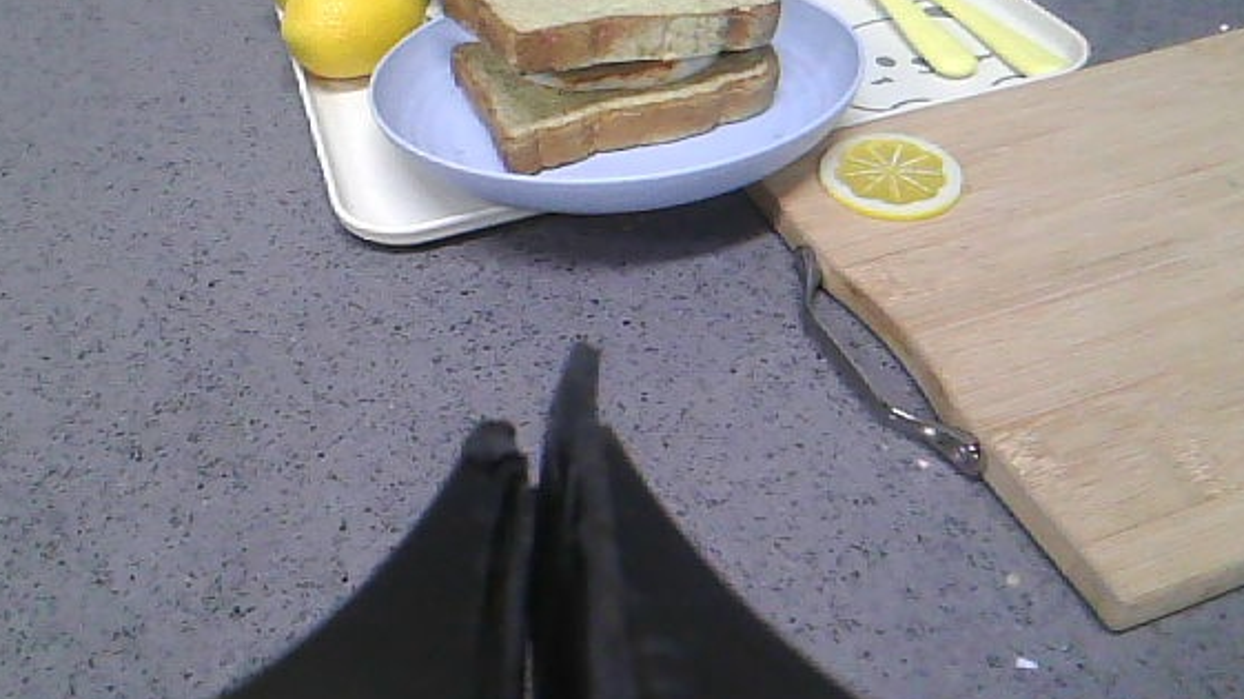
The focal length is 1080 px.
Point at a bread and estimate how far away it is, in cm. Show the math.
Pixel: (568, 16)
Endpoints: (464, 25), (778, 1)
Size in pixels = √((778 - 464)² + (25 - 1)²) = 315 px
Physical size ≈ 13.8 cm
Depth = focal length · physical size / size in pixels = 1080 · 13.8 / 315 = 47.3 cm
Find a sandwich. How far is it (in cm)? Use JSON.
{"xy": [593, 58], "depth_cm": 44.9}
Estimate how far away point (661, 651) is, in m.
0.075
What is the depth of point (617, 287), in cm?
44.2
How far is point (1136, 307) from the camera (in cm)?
39.2
